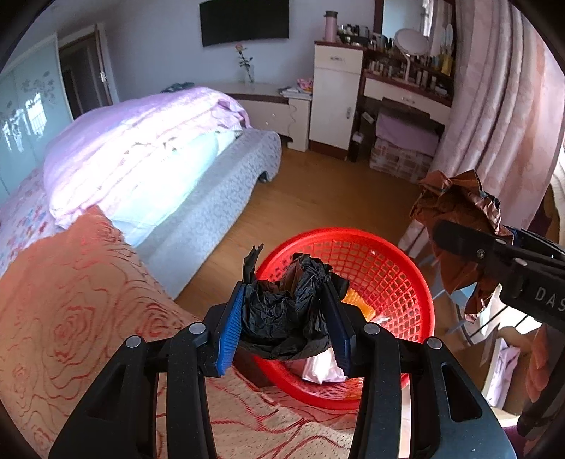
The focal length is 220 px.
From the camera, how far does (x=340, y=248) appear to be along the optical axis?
0.28 meters

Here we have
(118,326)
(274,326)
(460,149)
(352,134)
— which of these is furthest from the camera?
(352,134)

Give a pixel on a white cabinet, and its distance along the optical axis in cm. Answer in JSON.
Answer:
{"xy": [334, 95], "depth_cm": 107.5}

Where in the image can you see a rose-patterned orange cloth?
(71, 318)

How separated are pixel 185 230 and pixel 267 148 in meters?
0.57

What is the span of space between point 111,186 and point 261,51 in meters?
1.62

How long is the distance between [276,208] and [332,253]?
81.1 cm

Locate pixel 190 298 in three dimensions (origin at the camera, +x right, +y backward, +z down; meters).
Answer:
(-0.360, -0.776, 0.250)

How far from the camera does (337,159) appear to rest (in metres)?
1.39

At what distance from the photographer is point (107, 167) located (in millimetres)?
456

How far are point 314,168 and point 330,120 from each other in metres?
0.33

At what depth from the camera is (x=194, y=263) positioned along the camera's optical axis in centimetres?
79.8

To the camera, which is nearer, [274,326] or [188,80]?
[274,326]

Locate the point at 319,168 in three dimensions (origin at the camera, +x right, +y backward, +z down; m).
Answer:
(0.229, -1.309, -0.414)

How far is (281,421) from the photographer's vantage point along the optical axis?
10.0cm

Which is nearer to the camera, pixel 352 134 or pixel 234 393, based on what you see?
pixel 234 393

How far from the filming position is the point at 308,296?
0.10 metres

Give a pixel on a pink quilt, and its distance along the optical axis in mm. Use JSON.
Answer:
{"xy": [141, 141], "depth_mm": 532}

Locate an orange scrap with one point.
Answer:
[357, 300]

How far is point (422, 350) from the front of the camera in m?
0.06

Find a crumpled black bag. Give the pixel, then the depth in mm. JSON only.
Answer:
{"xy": [283, 314], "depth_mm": 98}

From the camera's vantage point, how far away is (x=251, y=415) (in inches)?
4.04

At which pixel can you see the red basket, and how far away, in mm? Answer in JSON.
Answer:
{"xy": [385, 268], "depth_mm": 259}
